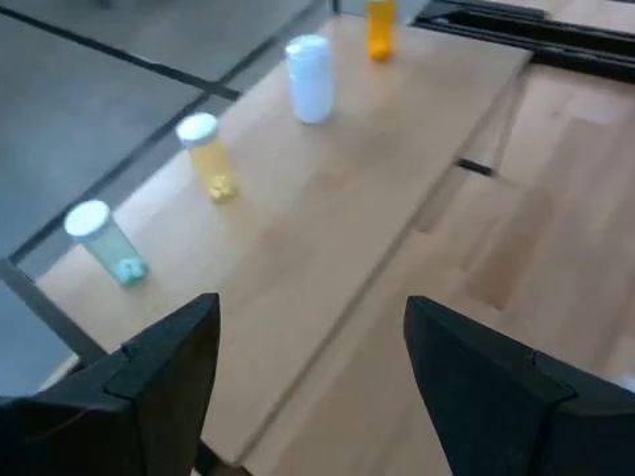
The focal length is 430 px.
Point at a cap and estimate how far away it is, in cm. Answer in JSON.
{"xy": [197, 126], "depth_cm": 27.7}
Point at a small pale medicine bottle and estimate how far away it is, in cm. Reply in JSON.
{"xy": [91, 229], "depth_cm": 23.9}
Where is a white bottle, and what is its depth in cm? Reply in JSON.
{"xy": [307, 50], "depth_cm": 31.3}
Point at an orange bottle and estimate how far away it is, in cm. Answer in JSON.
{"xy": [380, 46], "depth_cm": 38.5}
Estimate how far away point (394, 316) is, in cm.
40.1
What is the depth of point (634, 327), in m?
0.357
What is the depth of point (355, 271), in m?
0.266
